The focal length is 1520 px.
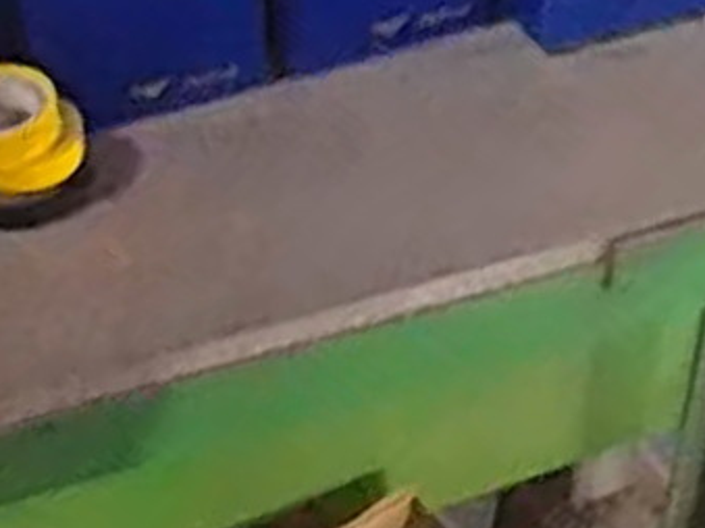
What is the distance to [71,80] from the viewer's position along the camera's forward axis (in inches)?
29.08

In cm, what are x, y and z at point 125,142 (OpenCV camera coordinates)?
(-11.4, -6.1, 75.4)

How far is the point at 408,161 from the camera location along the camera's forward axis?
75.6cm

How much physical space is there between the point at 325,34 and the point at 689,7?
0.656 feet

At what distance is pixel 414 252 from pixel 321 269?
0.04 metres

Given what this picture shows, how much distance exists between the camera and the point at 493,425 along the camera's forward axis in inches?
52.55

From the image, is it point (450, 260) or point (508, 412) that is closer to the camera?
point (450, 260)

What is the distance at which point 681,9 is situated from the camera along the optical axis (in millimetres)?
831

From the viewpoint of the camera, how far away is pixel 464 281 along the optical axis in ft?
2.32

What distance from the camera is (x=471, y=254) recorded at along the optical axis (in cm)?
70.8

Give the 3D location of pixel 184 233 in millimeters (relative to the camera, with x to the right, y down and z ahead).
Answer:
(-79, -14, 709)

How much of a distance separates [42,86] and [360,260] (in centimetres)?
17.0

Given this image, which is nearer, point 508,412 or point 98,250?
point 98,250

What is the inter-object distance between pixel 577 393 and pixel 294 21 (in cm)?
66.5

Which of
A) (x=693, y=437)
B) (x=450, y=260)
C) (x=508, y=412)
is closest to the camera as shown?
(x=450, y=260)

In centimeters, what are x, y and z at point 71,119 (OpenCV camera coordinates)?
(-13.5, -6.9, 71.8)

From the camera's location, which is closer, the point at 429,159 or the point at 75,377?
the point at 75,377

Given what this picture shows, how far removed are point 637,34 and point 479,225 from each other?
178 millimetres

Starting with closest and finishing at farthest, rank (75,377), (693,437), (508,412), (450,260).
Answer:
(75,377) → (450,260) → (508,412) → (693,437)

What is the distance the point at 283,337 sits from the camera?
671 mm

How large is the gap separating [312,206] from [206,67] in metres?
0.10

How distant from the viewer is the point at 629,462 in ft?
4.96

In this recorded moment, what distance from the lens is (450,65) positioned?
80.2cm
